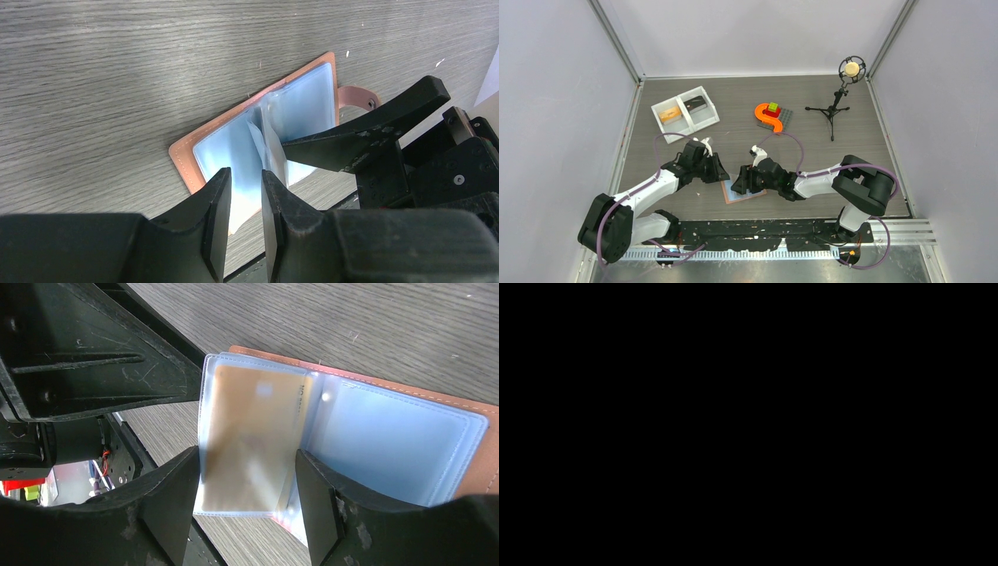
<question>Lateral offset direction of the card holder at (x=400, y=442) relative to the TCP: left or right?</question>
<answer>right</answer>
